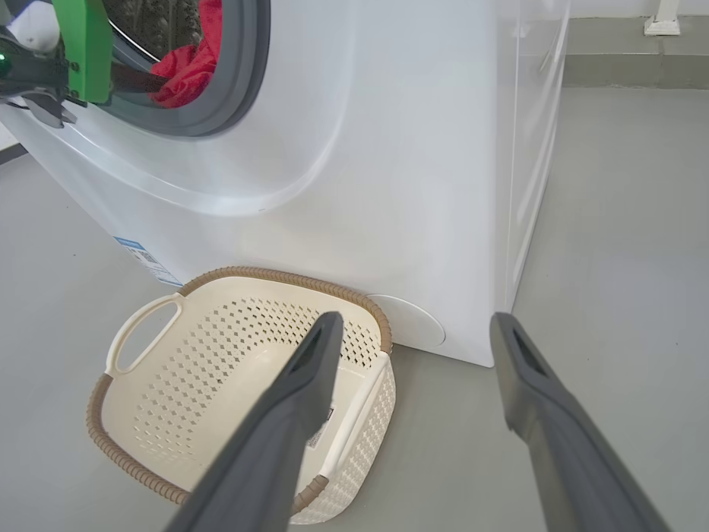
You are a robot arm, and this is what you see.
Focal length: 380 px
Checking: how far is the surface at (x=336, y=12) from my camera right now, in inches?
7.8 inches
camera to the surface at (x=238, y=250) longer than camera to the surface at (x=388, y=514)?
yes
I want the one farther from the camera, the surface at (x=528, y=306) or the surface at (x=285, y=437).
the surface at (x=528, y=306)
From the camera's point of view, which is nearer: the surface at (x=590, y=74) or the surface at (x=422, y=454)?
the surface at (x=422, y=454)
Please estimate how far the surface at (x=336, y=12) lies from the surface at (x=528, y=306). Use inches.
15.6 inches
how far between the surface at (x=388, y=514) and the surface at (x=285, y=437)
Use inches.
14.3 inches
